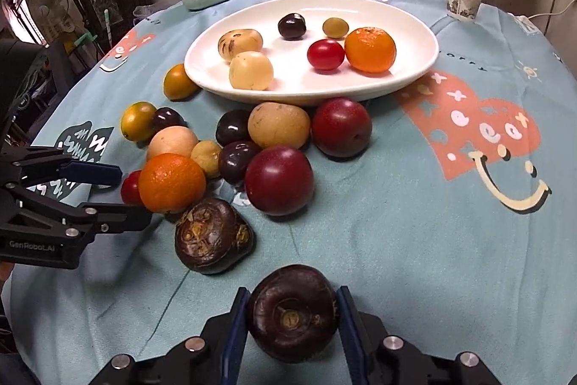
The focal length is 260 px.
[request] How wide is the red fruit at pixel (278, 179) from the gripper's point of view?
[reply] 4 cm
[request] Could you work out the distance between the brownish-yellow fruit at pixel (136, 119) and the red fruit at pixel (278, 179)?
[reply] 16 cm
